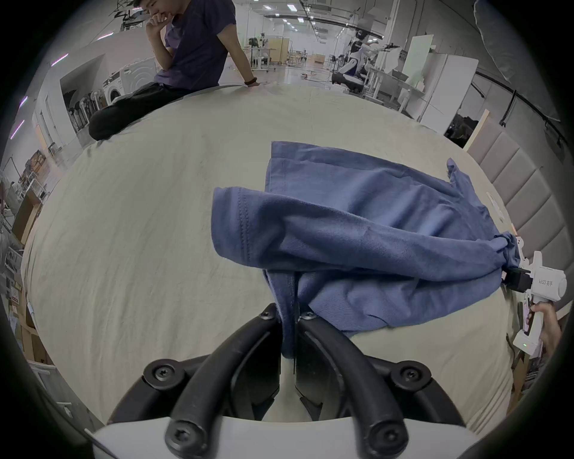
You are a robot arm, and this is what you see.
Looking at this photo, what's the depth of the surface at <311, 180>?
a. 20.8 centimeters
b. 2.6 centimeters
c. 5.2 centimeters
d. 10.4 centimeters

a.

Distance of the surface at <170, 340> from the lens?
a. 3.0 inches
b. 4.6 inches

b.

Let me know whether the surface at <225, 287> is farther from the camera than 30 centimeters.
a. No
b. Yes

a.

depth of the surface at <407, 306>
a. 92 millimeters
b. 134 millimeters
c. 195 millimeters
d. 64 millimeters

b.

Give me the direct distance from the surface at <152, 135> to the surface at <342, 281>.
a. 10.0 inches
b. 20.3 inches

b.

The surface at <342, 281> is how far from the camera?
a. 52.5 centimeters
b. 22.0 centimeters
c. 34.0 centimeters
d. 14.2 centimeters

d.

